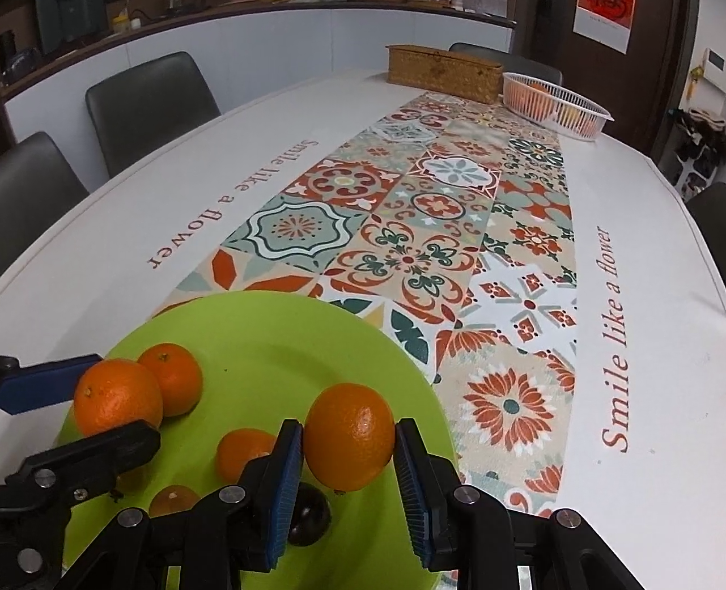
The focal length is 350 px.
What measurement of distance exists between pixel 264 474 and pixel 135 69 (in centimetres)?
108.8

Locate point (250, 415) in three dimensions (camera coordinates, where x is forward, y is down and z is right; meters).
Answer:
(0.172, 0.064, -0.060)

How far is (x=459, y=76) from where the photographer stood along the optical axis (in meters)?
0.65

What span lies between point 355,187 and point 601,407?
11.63 inches

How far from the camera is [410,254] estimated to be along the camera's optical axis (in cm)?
27.6

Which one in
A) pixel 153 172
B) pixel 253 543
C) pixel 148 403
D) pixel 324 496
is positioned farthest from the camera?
pixel 153 172

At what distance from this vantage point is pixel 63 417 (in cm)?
16.2

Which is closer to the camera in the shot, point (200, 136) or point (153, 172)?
point (153, 172)

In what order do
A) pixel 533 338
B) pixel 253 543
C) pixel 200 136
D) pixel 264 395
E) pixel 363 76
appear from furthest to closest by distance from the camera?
1. pixel 363 76
2. pixel 200 136
3. pixel 533 338
4. pixel 264 395
5. pixel 253 543

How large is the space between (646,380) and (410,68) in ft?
2.52

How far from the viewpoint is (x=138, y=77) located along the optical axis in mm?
681

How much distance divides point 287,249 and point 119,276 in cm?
15.7

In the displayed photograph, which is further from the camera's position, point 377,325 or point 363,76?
point 363,76

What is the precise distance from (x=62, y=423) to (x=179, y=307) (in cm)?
12.3

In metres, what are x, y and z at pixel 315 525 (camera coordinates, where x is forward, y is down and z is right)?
(0.120, 0.094, -0.019)

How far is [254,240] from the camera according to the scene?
284mm

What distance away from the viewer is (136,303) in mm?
234

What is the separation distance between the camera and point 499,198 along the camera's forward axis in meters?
0.35

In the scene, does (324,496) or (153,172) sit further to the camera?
(153,172)

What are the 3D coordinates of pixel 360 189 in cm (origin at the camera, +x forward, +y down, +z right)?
(34.5, -10.7, -0.2)

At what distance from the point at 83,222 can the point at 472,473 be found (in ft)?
1.57

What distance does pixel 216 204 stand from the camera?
327 mm

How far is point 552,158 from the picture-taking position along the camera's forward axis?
0.47m
